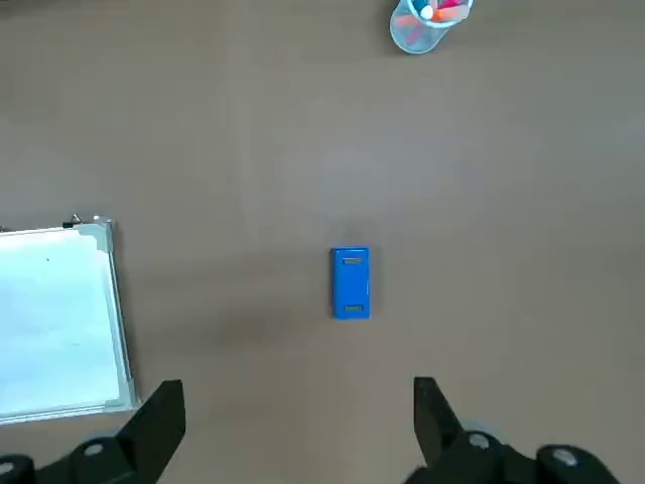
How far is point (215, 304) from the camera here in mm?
611

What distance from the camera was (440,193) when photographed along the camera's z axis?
0.613 meters

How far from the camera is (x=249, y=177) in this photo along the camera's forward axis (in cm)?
59.5

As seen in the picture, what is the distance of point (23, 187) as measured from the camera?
0.579 metres

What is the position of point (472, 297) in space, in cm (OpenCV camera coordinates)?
(24.0, 8.8, 63.1)

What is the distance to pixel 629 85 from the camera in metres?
0.611

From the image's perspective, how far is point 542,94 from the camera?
23.84 inches

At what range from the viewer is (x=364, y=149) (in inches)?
23.63

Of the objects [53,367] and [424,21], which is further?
[53,367]

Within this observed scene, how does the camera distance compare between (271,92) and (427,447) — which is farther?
(271,92)

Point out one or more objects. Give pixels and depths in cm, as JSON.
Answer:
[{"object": "blue eraser", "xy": [352, 283], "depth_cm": 59.0}]

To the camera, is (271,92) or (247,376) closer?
(271,92)

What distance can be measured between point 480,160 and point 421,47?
192 mm

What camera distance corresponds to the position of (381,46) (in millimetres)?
586

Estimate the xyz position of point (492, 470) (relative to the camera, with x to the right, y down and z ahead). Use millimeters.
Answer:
(37, 50, 86)

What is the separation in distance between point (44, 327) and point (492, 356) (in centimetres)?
71.1

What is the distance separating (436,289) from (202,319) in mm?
376

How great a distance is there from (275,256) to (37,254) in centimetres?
35.5
